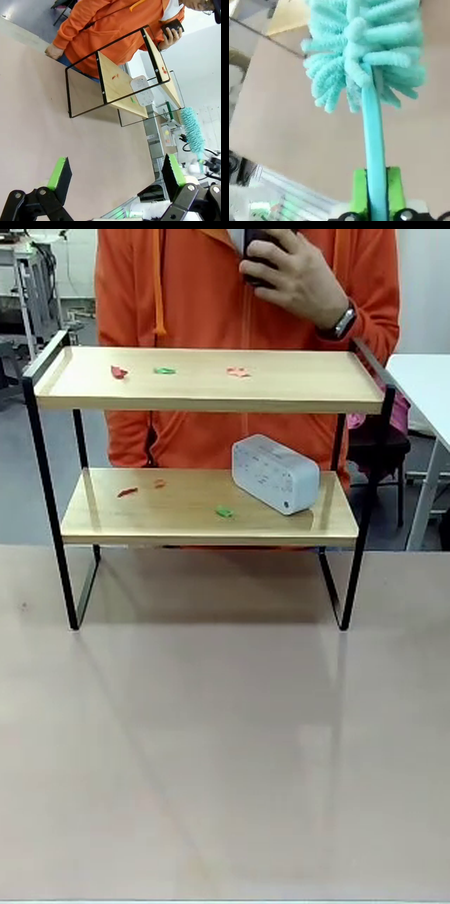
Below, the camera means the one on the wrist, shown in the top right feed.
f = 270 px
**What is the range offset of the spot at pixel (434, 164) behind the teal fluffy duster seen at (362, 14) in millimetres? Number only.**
352

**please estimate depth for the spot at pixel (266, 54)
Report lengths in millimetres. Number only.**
1055

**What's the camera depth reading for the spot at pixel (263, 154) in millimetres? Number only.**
878

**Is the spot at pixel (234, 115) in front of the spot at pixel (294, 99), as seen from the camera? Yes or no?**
no

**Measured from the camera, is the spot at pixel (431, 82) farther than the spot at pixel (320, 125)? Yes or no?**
no

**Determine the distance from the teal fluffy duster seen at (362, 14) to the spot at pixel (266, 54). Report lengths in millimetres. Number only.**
975

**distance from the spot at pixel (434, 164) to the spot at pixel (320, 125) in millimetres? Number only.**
338

